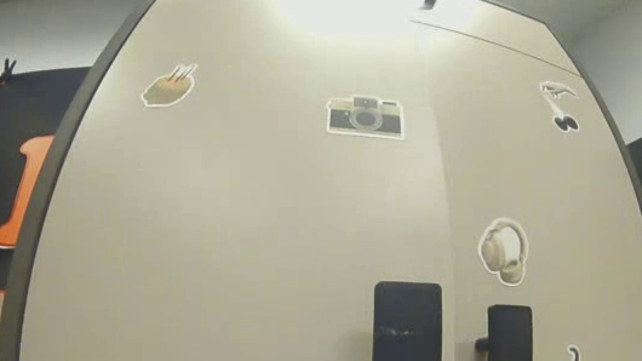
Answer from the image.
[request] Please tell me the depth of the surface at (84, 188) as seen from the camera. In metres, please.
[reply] 0.212
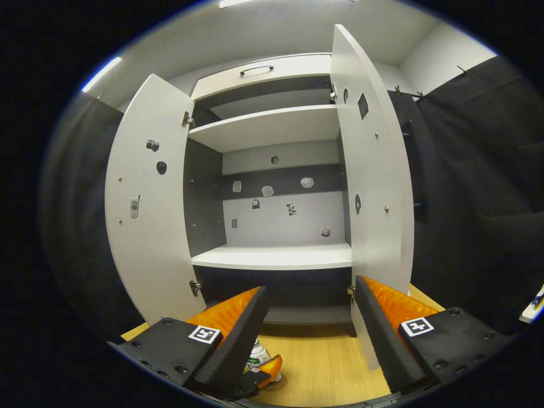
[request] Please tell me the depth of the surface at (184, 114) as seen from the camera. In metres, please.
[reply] 0.477
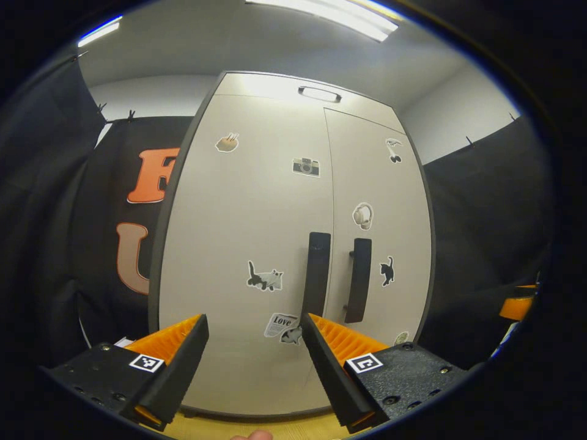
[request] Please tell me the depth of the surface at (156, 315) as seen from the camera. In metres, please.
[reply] 0.199
